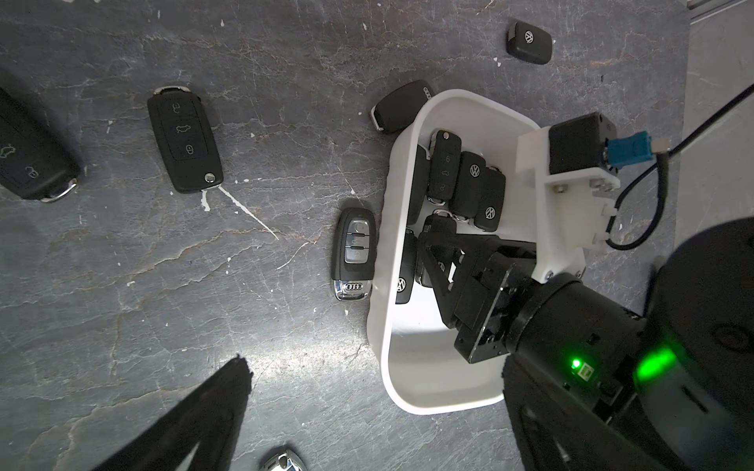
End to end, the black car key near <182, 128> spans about 7 cm.
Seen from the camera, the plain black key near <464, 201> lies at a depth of 27 cm.
